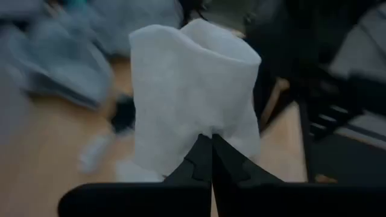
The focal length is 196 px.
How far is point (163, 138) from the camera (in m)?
0.123
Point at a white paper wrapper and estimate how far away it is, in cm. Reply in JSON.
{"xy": [193, 91], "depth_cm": 11.1}
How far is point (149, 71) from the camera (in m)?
0.122
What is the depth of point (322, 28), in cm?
16.9
